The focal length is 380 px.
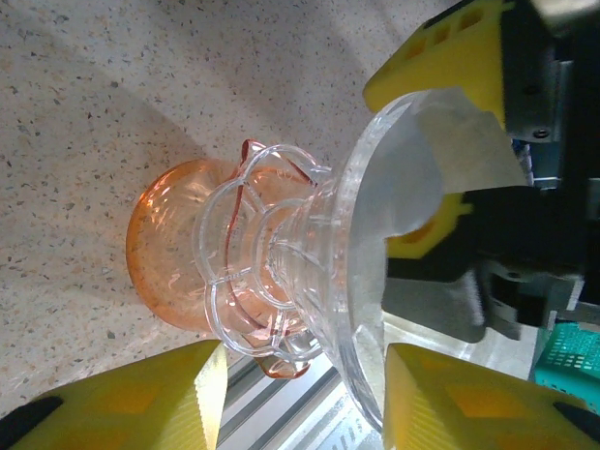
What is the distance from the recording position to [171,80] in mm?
225

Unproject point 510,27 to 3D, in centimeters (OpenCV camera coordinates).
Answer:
(7.0, -6.6, 12.4)

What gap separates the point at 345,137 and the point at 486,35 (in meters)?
0.200

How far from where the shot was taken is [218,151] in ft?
0.810

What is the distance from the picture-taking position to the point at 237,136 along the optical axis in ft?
0.842

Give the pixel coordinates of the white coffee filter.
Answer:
[450,151]

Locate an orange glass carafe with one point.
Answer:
(169, 247)

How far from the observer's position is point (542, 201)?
0.287ft

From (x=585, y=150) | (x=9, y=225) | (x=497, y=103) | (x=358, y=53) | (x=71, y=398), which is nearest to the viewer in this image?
(x=71, y=398)

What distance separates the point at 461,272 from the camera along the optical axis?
0.092 metres

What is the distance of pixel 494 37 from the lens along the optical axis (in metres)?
0.128

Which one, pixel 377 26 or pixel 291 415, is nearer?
pixel 291 415

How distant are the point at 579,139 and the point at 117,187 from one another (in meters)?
0.204

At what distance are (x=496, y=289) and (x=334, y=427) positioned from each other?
26.5 centimetres

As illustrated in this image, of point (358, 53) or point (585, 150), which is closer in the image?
point (585, 150)

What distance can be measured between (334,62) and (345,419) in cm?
31.0

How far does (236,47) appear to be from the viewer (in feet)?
0.836

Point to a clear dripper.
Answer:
(281, 282)

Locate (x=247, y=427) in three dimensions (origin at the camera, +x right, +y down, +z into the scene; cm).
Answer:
(-3.7, 14.3, 26.5)

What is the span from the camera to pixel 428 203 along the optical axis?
0.118 metres
